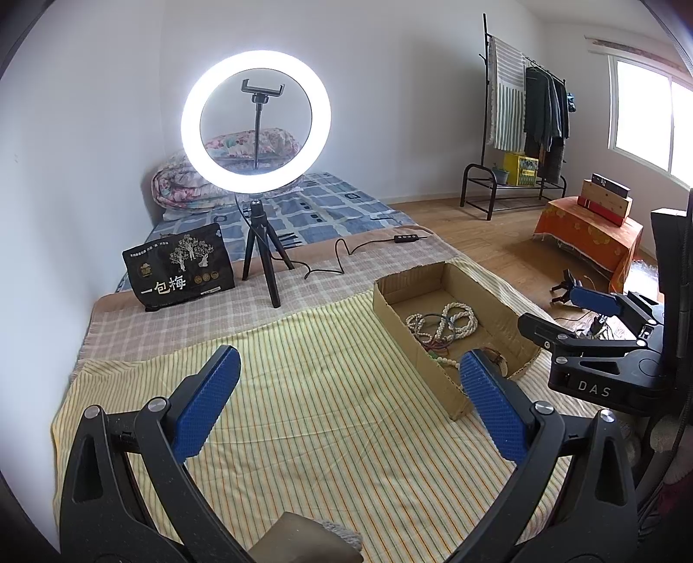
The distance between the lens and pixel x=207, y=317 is 465 mm.
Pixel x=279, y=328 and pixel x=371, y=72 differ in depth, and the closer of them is pixel x=279, y=328.
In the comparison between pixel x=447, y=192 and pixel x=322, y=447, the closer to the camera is pixel x=322, y=447.
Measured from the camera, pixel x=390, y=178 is 1923 mm away.
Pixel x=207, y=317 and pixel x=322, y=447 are 335 mm apart.
